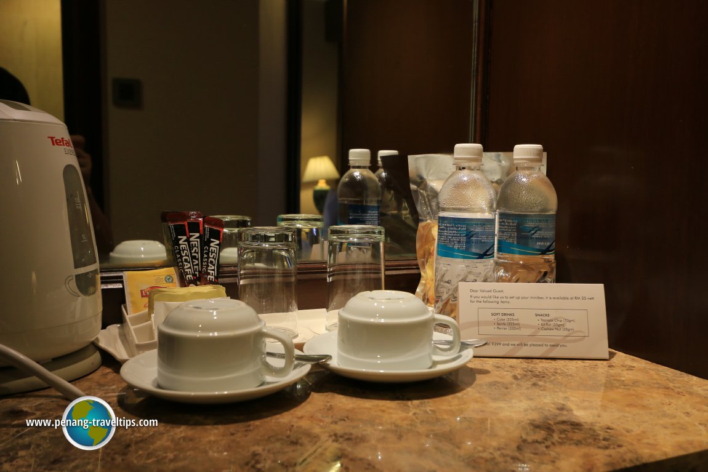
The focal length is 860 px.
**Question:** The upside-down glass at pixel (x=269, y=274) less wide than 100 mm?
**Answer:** Yes.

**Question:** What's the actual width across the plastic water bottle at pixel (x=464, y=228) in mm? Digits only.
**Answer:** 60

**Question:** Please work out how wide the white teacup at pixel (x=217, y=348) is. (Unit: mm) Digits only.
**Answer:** 73

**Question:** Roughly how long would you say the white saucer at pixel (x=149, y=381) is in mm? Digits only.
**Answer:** 145

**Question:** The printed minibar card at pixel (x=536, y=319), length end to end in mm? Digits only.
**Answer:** 145

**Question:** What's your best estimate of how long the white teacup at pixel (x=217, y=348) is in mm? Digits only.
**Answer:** 107

